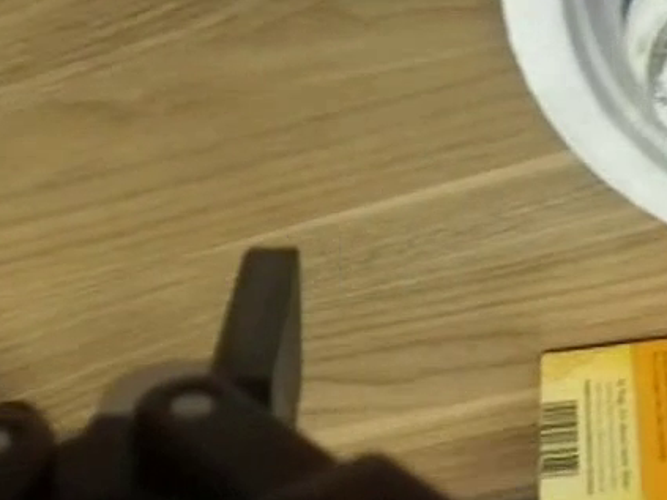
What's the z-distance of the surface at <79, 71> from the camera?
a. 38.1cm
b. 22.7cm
a. 38.1cm
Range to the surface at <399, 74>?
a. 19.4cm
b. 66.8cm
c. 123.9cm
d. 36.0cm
d. 36.0cm
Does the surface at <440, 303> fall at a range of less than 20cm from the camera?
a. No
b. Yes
a. No
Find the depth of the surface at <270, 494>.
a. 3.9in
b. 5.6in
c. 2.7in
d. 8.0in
a. 3.9in
